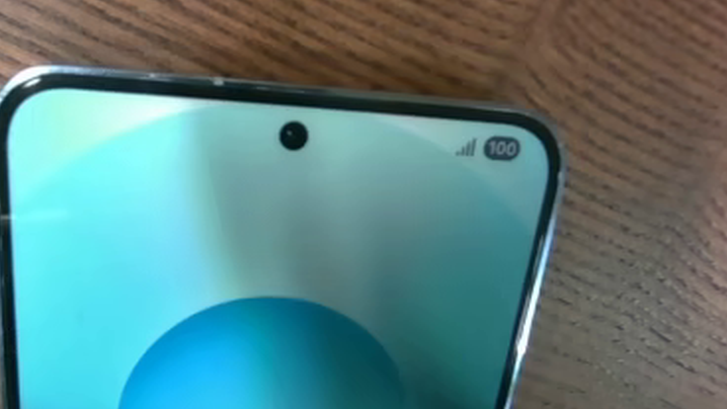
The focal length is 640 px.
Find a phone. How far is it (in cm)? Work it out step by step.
Pixel: (269, 242)
Edge pixels: (0, 348), (524, 348)
Size in the image = 524 - 0 = 524 px
Physical size: about 6.7 cm
Depth = focal length * physical size / size in the image = 640 * 6.7 / 524 = 8.2 cm
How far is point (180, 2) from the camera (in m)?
0.08
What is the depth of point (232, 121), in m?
0.07
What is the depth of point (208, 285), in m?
0.08
